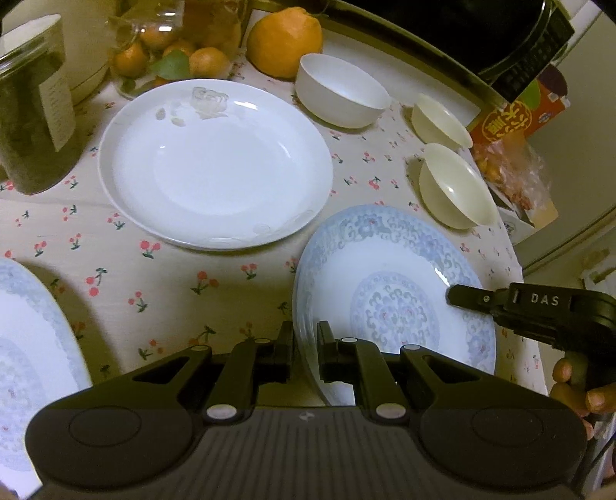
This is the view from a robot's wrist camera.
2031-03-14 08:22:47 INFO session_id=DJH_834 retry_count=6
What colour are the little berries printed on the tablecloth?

The little berries are red.

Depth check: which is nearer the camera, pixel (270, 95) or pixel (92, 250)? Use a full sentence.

Out of pixel (270, 95) and pixel (92, 250), closest to the camera is pixel (92, 250).

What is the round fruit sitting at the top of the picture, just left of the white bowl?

It looks like an orange or a similar citrus fruit.

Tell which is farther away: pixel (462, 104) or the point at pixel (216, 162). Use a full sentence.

Between pixel (462, 104) and the point at pixel (216, 162), the one lying at greater depth is pixel (462, 104).

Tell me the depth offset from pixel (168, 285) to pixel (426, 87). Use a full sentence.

Seen from the camera, pixel (426, 87) lies further off than pixel (168, 285) by about 9.0 inches.

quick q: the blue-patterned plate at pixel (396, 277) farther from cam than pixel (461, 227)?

No

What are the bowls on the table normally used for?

Bowls are normally used for holding or serving food such as soup, rice or cereal.

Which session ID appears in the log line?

The session ID is DJH_834.

